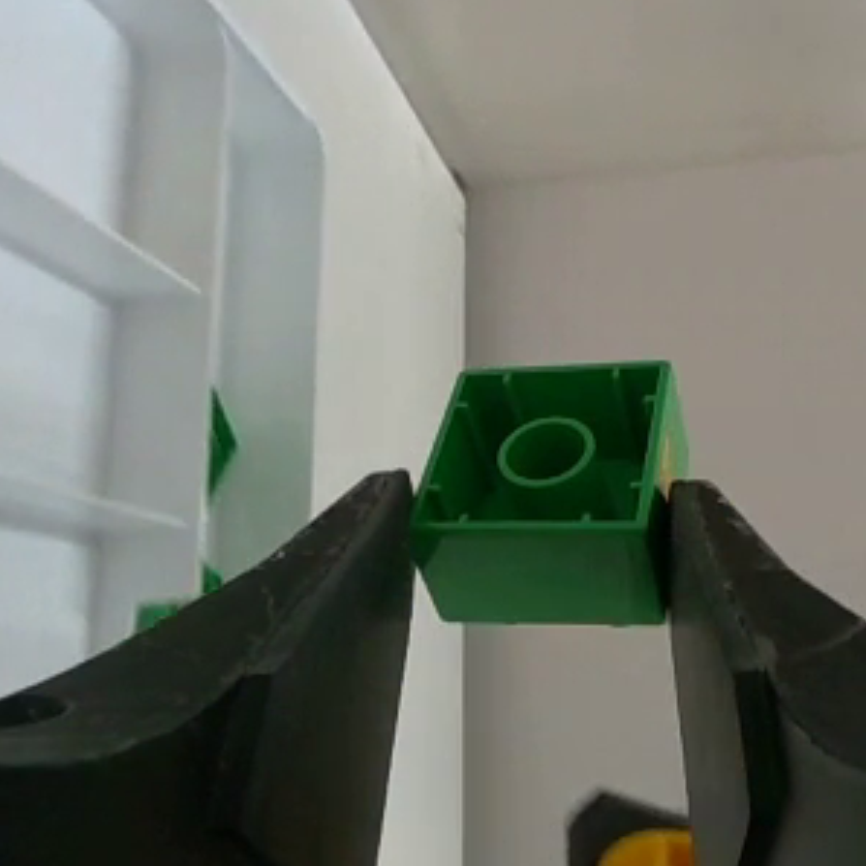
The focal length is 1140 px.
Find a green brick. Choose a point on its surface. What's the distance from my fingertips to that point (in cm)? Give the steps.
Where the fingertips would meet: pixel (556, 501), depth ≈ 14.9 cm
Green brick: pixel (547, 489), depth ≈ 14.6 cm
Forward = object depth − fingertip depth = 14.6 − 14.9 = -0.3 cm
Right of the fingertips ≈ -0.1 cm
Down from the fingertips ≈ -0.2 cm
Distance = √(forward² + right² + down²) = √((-0.3)² + (-0.1)² + (-0.2)²) = 0.4 cm
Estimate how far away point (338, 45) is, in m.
0.644
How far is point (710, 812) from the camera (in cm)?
9.9
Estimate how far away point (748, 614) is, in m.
0.096
